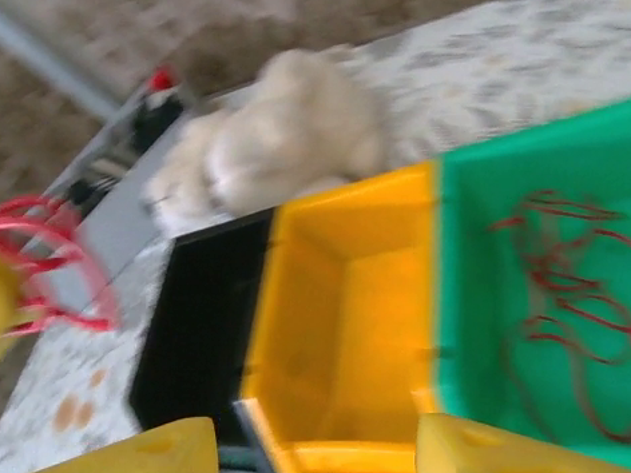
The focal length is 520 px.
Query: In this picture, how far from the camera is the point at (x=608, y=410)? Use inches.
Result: 10.2 in.
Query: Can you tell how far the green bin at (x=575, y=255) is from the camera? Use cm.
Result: 30.8 cm.
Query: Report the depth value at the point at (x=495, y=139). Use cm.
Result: 29.1 cm.
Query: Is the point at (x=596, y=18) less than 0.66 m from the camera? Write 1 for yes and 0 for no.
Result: 1
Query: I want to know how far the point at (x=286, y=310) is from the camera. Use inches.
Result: 13.6 in.
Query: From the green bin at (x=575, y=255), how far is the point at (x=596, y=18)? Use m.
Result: 0.202 m.
